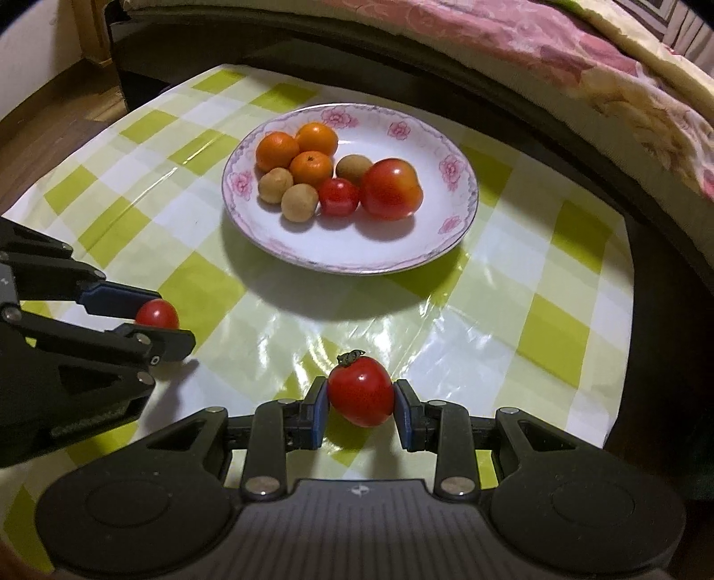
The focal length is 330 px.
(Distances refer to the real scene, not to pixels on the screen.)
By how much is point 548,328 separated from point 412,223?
4.83 inches

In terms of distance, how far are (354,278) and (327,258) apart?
0.022 meters

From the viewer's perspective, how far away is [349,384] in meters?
0.128

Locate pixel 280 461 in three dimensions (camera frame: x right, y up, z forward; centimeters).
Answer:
(-1.8, -3.3, 6.7)

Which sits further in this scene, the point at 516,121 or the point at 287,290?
the point at 516,121

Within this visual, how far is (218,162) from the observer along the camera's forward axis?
9.90 inches

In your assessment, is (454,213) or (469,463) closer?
(469,463)

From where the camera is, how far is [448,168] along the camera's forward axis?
0.781 ft

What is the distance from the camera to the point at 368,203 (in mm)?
209

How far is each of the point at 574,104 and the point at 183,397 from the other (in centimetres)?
35.5

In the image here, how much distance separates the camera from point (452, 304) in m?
0.210

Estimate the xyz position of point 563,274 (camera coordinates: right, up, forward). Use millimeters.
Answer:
(163, 29, 229)

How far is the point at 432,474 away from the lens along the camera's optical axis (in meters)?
0.163

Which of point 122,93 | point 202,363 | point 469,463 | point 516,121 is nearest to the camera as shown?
point 469,463

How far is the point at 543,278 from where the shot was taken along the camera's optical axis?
22.6 cm

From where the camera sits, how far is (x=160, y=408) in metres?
0.163

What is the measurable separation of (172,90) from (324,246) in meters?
0.341

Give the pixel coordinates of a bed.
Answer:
(602, 66)
